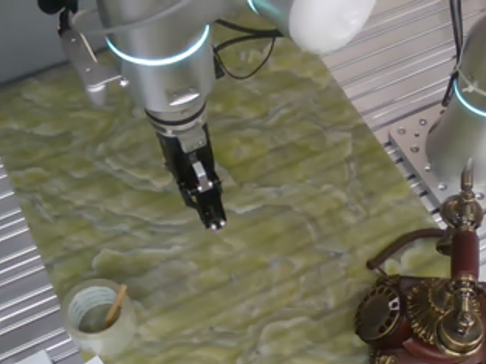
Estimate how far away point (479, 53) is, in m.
1.01
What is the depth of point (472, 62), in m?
1.03
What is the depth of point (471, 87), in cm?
106.3
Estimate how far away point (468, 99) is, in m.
1.08
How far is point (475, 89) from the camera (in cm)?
105.8
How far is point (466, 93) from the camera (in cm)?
108.0
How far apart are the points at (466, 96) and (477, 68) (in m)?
0.06
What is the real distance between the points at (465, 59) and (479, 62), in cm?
3.5
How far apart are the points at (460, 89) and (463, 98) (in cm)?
1.5
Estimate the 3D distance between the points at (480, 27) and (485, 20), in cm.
1.6
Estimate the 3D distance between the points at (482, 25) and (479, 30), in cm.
1.0
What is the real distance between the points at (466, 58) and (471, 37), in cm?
3.0
